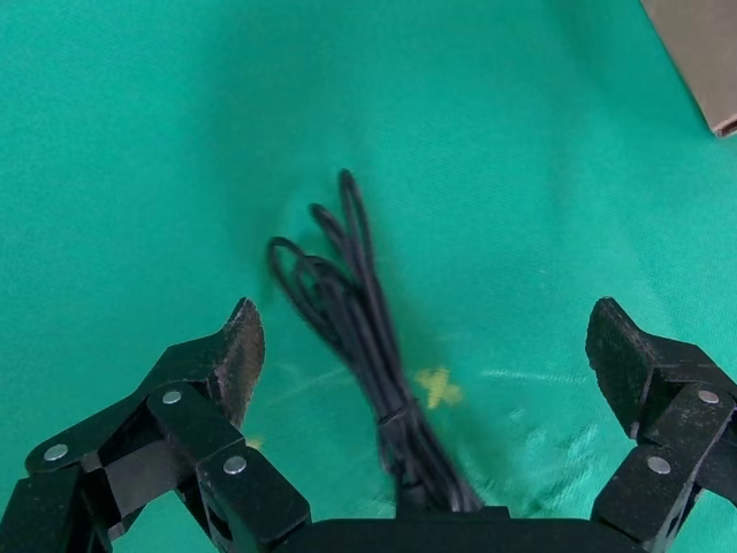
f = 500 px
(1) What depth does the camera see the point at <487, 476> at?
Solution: 16.4 centimeters
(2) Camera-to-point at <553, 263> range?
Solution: 18.3 centimeters
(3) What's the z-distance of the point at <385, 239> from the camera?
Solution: 17.5 centimeters
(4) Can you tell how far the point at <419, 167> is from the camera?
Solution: 18.2 centimeters
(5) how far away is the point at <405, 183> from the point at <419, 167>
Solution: 0.8 centimeters
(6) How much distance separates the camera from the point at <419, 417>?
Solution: 16.4 centimeters
